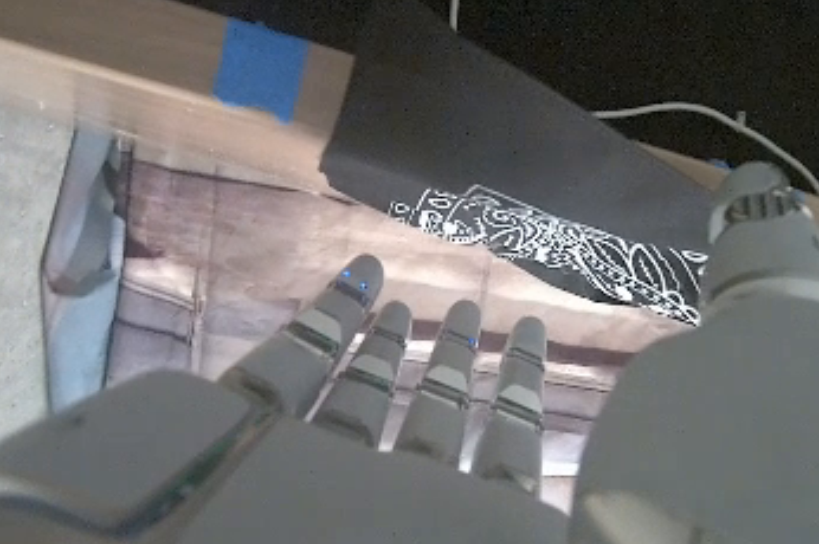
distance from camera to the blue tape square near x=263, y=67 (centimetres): 15.9
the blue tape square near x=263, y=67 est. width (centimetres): 2.5
